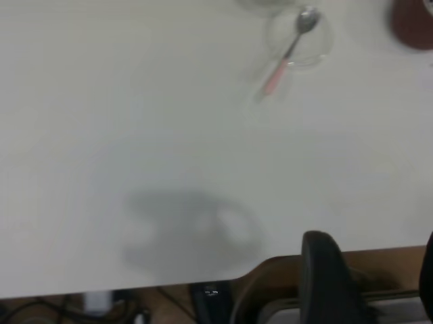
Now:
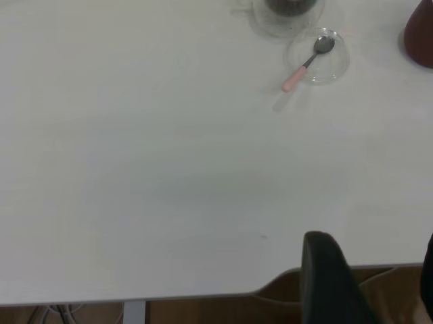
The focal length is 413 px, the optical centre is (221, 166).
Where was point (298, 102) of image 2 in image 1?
[279, 90]
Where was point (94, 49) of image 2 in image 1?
[61, 29]
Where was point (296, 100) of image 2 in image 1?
[278, 89]
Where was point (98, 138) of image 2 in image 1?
[83, 138]
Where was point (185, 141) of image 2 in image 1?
[169, 138]
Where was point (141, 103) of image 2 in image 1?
[121, 96]
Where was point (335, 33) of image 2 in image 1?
[321, 3]
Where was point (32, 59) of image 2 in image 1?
out of view
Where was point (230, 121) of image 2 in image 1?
[212, 114]
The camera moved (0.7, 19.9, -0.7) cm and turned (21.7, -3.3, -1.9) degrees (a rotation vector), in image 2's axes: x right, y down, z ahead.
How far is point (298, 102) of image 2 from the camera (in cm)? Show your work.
In image 1: (279, 90)
Lens distortion: small
Without the rotation = (279, 90) rotated by (-21.7, 3.3, 1.9) degrees = (304, 251)
Shift in y = 251 - 102 = 149 px
Pixels from centre = 251 - 166 = 85 px
Depth = (focal length × move down - pixels from centre × move ahead) / shift = (413 × 19.9 - 85 × (-0.7)) / 149 = (8218.7 - (-59.5)) / 149 = 8278.2 / 149 = 55.6 cm
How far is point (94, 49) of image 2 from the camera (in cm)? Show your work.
In image 1: (61, 29)
Lens distortion: small
Without the rotation = (61, 29) rotated by (-21.7, 3.3, 1.9) degrees = (97, 187)
Shift in y = 187 - 49 = 138 px
Pixels from centre = 187 - 166 = 21 px
Depth = (focal length × move down - pixels from centre × move ahead) / shift = (413 × 19.9 - 21 × (-0.7)) / 138 = (8218.7 - (-14.7)) / 138 = 8233.4 / 138 = 59.7 cm
